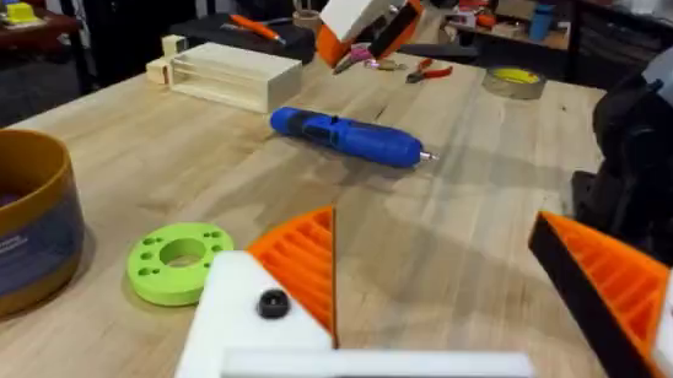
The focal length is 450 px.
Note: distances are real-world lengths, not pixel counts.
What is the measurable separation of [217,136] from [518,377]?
0.547 meters

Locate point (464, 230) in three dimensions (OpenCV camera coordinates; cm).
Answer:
(13.2, 4.2, 46.4)

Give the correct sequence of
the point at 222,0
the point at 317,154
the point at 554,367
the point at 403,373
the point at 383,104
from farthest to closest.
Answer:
1. the point at 222,0
2. the point at 383,104
3. the point at 317,154
4. the point at 554,367
5. the point at 403,373

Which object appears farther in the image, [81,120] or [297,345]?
[81,120]

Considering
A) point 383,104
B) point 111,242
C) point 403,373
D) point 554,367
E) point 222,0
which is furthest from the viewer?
point 222,0

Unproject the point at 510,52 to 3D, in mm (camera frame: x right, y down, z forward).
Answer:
(923, -728, 2399)

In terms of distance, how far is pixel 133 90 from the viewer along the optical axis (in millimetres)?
711

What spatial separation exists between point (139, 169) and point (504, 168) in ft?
1.474

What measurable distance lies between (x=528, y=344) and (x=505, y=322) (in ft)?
0.079

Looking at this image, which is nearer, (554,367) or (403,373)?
(403,373)

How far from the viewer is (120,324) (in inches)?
13.11

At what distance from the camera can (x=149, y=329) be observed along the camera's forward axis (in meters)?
0.332

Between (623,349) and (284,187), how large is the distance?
0.392 meters

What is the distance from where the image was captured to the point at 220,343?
118 millimetres

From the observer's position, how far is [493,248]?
44.3cm

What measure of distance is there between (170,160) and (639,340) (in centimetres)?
49.9

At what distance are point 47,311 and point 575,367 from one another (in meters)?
0.401

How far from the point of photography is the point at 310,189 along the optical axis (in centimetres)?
50.7

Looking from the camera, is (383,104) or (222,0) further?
(222,0)

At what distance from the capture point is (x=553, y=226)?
181mm

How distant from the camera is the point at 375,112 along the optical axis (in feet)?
2.301

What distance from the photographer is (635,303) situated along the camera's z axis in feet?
0.522

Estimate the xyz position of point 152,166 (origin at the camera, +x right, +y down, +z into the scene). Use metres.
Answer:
(-0.217, -0.027, 0.524)
